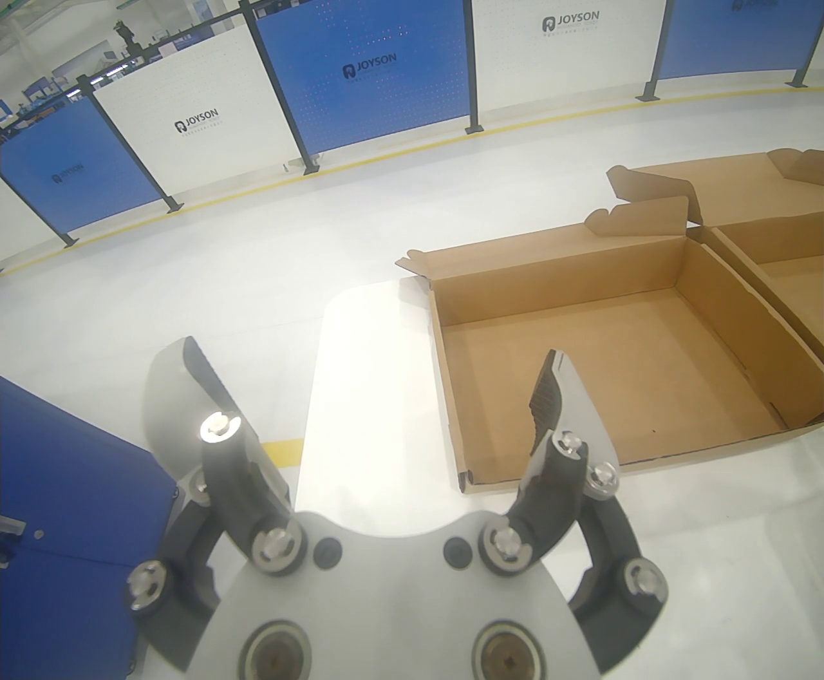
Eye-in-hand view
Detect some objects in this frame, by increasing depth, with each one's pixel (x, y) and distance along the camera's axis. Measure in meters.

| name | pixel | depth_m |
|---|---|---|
| open cardboard box | [676, 354] | 0.321 |
| white partition panel | [527, 51] | 2.177 |
| blue partition panel | [348, 71] | 2.257 |
| white partition panel | [206, 112] | 2.408 |

